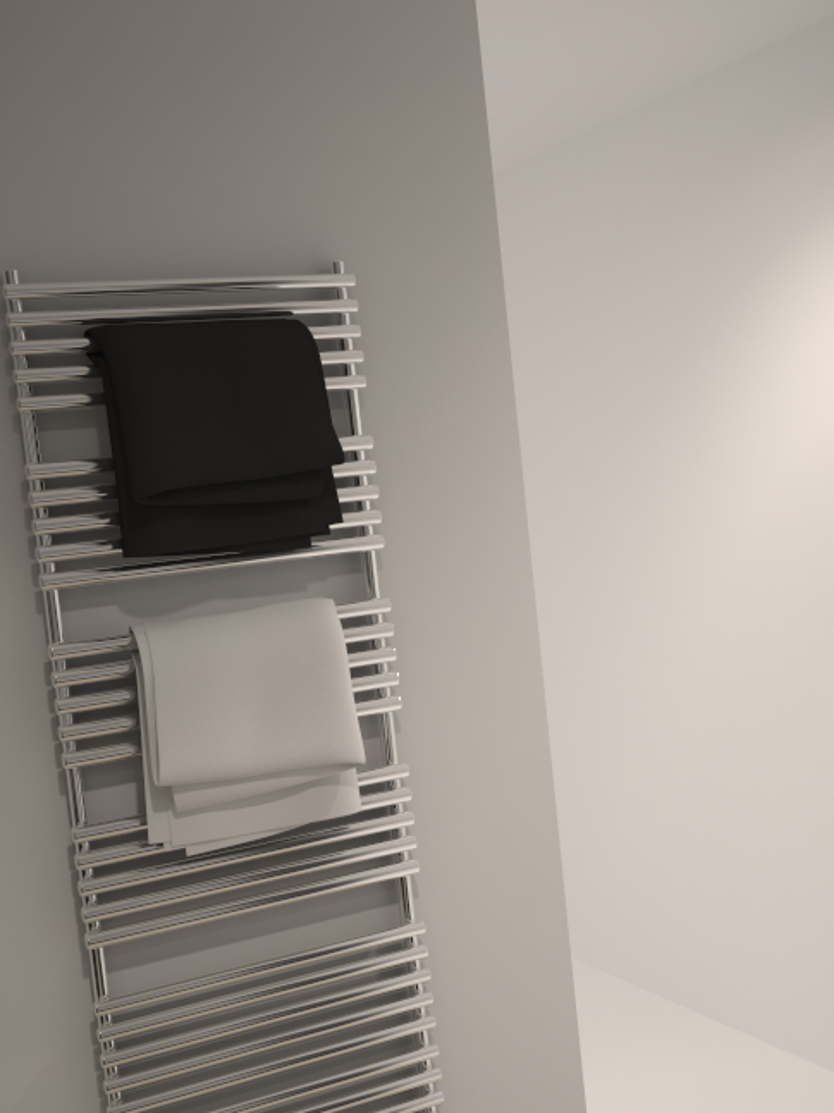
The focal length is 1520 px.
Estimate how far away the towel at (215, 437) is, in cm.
197.7
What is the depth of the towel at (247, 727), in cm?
201.4
